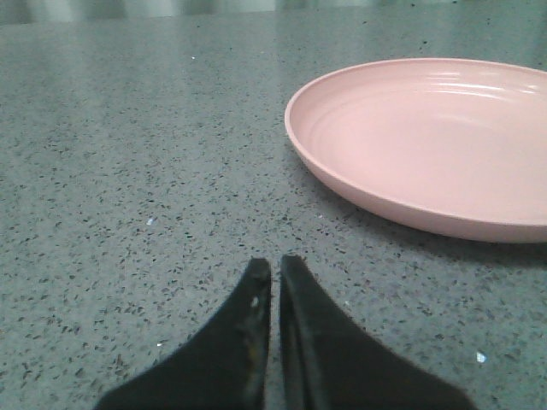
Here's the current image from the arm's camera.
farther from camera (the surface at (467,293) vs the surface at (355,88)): the surface at (355,88)
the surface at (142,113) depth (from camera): 0.33 m
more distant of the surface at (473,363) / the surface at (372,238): the surface at (372,238)
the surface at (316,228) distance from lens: 0.21 m
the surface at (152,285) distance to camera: 0.18 m
